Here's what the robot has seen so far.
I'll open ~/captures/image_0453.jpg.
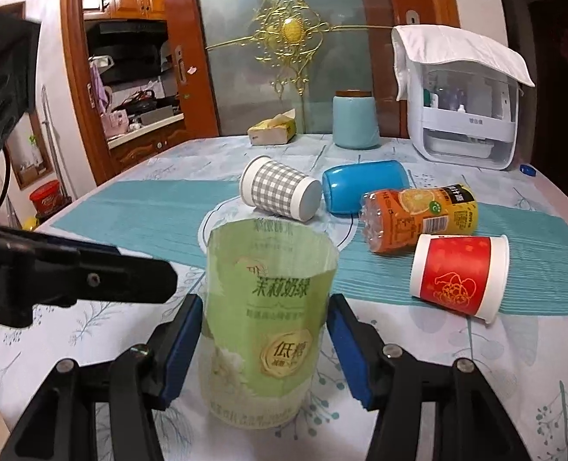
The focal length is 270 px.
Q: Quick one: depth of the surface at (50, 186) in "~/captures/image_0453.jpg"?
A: The depth is 98.9cm.
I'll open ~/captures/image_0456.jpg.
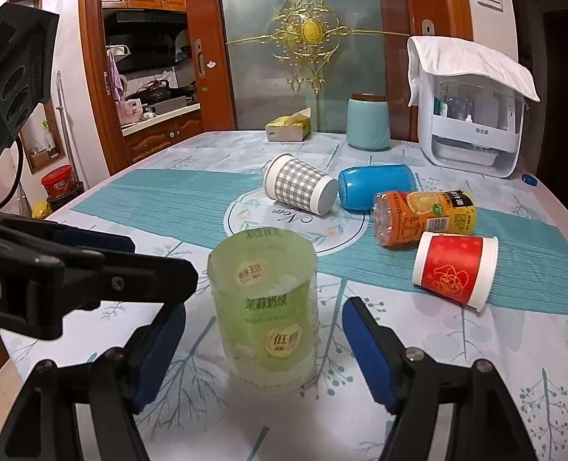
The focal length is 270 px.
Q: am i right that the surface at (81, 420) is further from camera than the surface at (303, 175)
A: no
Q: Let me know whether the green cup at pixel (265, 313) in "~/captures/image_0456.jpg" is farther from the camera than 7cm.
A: yes
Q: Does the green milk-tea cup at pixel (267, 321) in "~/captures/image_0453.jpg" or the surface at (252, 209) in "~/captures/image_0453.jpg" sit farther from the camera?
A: The surface at (252, 209) in "~/captures/image_0453.jpg", by depth.
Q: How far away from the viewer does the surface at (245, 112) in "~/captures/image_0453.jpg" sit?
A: It's about 81.1cm away.
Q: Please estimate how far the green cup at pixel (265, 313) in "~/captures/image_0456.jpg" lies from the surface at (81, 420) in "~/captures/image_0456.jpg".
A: Straight line: 18.9cm.
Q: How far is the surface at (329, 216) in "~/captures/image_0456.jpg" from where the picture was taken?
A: Around 36.1cm.
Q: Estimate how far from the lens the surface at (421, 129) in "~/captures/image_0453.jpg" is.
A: It's about 46.0cm away.
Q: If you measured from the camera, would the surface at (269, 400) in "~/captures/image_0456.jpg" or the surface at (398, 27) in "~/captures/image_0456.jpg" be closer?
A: Closer: the surface at (269, 400) in "~/captures/image_0456.jpg"
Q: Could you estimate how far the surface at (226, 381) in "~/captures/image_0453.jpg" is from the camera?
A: I'd estimate 9.8cm.
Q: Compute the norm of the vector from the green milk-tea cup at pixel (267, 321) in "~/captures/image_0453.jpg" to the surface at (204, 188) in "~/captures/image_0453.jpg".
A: 40.5cm or so.
